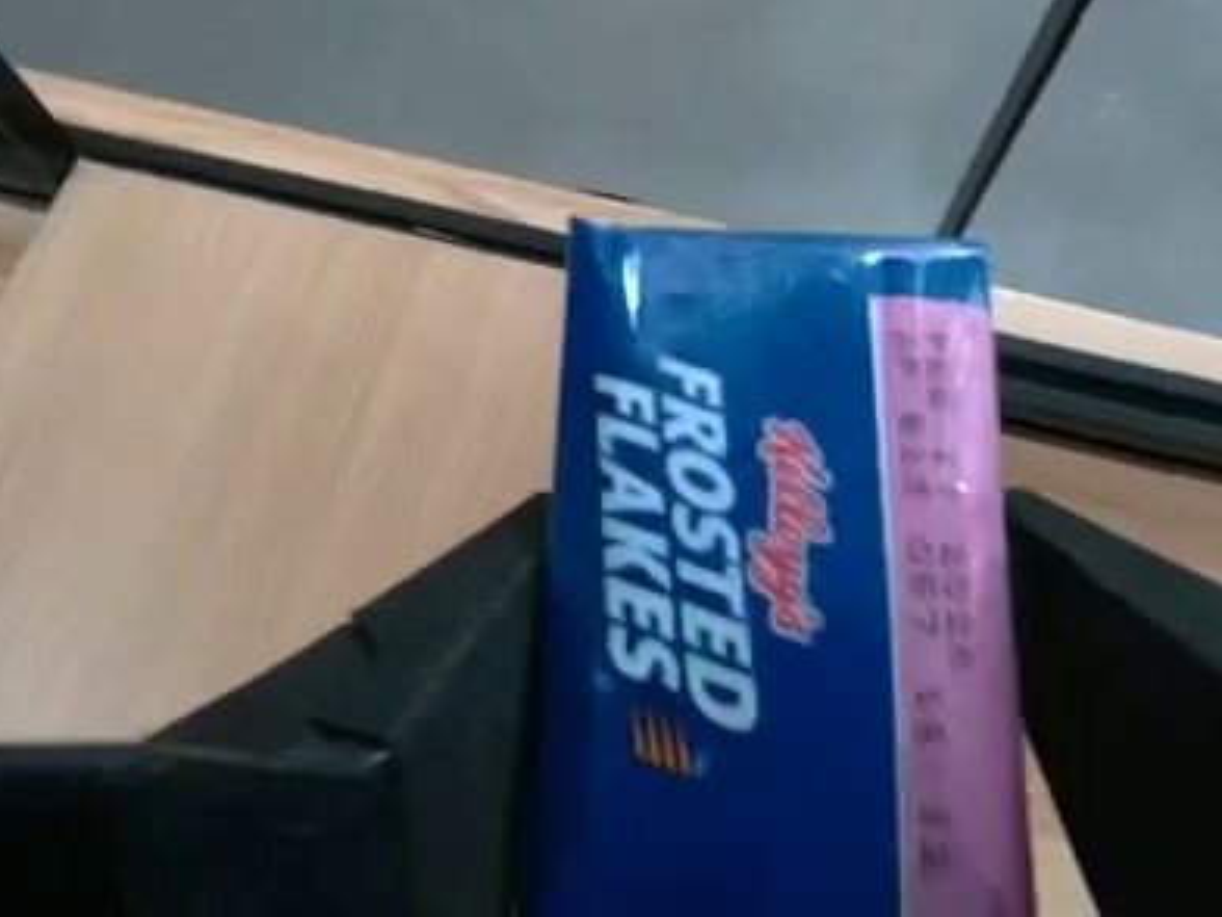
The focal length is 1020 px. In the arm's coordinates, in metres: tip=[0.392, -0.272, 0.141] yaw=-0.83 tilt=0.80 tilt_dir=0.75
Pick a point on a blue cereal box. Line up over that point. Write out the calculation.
Blue cereal box: at (790, 609)
Going straight down, the gripper lands at: (792, 532)
Offset right in the image ≈ -0.002 m
Offset up in the image ≈ -0.013 m
Image right, in the arm's axes = (cos(yaw), sin(yaw)) = (cos(-0.83), sin(-0.83)) = (0.675, -0.738)
Image up, in the arm's axes = (-sin(yaw), cos(yaw)) = (0.738, 0.675)
Move = offset right * image right + offset up * image up = -0.002 * (0.675, -0.738) + (-0.013) * (0.738, 0.675) = (-0.011, -0.007) m
Goal = tip + move = (0.392, -0.272) + (-0.011, -0.007) = (0.381, -0.279) m
Length of the move = sqrt((-0.011)^2 + (-0.007)^2) = 0.013 m
Lined up before moving (within 0.02 m)? 0.013 < 0.02, so yes
